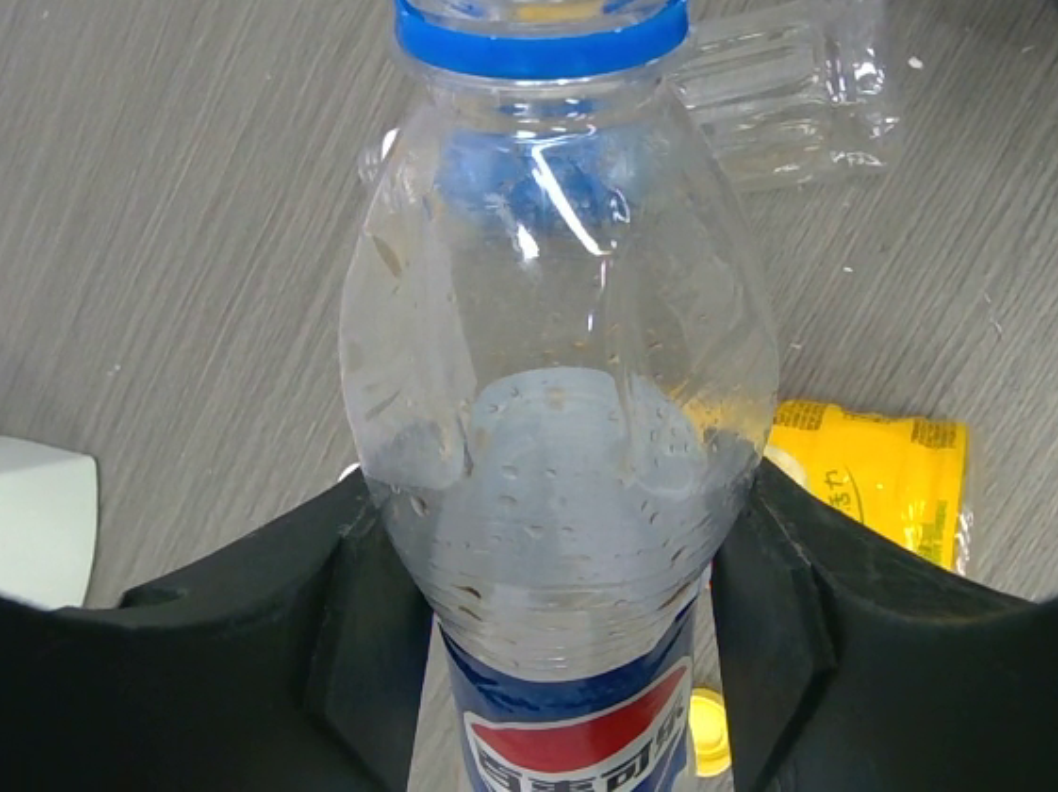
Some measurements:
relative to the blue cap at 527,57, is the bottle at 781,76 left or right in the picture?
Right
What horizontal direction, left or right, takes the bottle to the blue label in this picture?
Left
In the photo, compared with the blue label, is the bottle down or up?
Up
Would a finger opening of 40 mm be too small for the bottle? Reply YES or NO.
YES
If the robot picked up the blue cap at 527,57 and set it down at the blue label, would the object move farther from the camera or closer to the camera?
Farther
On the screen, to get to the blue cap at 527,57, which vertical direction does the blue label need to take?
Up
